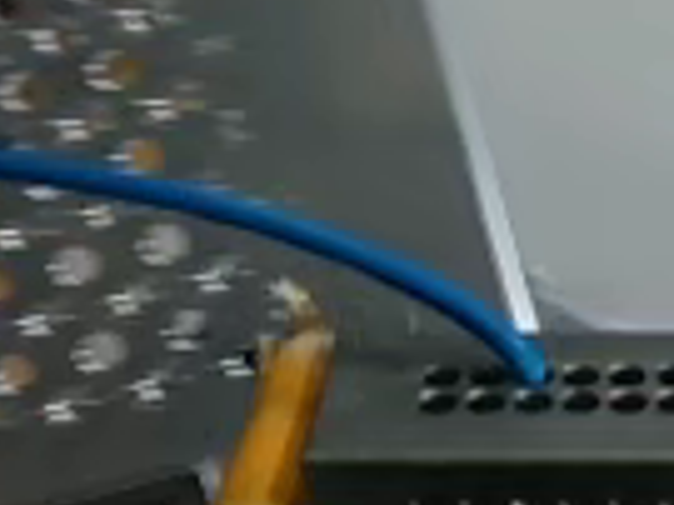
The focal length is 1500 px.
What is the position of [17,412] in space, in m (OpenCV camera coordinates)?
(-0.070, 0.035, 0.351)

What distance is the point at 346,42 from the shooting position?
339mm

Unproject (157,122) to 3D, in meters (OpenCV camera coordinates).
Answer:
(-0.040, -0.029, 0.344)

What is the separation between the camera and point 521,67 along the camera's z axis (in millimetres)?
351

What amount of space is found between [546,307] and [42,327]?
0.377ft

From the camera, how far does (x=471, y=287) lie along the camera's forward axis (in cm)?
34.2

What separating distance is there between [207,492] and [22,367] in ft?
0.163

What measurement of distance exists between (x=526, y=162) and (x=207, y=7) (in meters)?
0.082

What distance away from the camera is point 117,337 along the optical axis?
13.72 inches

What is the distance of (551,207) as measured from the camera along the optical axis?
0.355 meters

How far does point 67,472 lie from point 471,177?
11.2 centimetres

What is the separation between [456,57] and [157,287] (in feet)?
0.279

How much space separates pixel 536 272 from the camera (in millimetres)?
357

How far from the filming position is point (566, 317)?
1.176 feet

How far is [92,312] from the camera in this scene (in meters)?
0.348

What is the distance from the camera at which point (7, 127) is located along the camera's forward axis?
0.345 metres

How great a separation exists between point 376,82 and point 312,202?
0.101 feet

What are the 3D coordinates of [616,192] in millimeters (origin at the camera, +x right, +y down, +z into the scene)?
(66, -14, 354)
